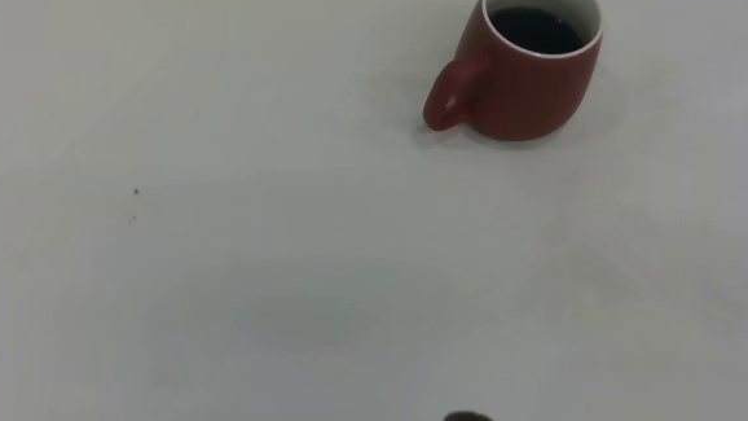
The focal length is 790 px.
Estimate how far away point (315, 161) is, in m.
0.56
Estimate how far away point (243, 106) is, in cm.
57.4
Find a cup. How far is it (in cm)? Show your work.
Location: (520, 65)
Opposite edges: (463, 33), (583, 97)
Apparent span = √((583 - 463)² + (97 - 33)²) = 136 px
True span ≈ 9.2 cm
Distance from the camera = focal length × true span / apparent span = 790 × 9.2 / 136 = 53.4 cm
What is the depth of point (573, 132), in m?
0.57
